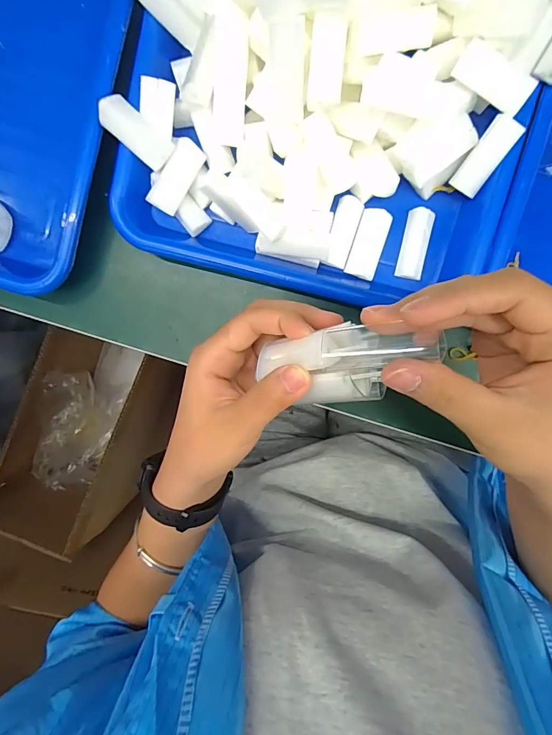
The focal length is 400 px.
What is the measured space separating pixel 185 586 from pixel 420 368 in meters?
0.191

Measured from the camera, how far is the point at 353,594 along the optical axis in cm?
25.1

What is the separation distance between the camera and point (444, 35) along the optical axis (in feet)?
0.774

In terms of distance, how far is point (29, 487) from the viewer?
72.4cm

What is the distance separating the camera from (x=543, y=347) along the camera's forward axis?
0.162m

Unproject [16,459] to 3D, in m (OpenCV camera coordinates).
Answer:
(-0.468, 0.166, 0.726)

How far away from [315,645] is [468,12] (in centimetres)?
36.2

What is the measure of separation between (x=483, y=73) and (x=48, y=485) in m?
0.846

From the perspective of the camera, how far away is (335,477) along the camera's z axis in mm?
382

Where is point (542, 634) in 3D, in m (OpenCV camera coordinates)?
(0.147, 0.147, 0.219)

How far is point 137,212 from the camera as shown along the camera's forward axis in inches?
10.61

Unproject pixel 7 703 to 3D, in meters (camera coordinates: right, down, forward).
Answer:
(-0.148, 0.186, 0.223)

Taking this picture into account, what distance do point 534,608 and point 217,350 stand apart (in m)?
0.241

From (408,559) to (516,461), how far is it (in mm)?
154

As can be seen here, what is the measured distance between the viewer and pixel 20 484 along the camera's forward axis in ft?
2.355

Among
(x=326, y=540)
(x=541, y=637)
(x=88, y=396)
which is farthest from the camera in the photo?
(x=88, y=396)

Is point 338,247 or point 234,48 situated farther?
point 338,247

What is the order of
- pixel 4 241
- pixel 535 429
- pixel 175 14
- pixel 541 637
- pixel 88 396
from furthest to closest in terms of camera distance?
pixel 88 396
pixel 4 241
pixel 175 14
pixel 541 637
pixel 535 429

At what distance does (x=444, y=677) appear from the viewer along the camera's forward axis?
0.204 meters

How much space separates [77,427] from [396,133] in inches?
26.72

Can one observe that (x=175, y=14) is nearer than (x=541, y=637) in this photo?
No

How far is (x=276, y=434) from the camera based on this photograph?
46.7 centimetres

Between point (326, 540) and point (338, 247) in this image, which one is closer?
point (338, 247)
